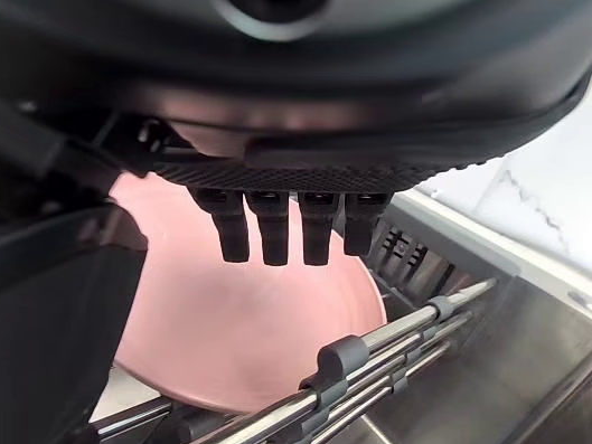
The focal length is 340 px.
**I want to know how far the point at 177,255 is from the camera. Round it.**
about 9 inches

**I want to know how far the point at 276,91 is from the camera. Round it.**
about 2 inches

**I want to know how far the point at 551,412 is from the camera. Round it.**
about 8 inches

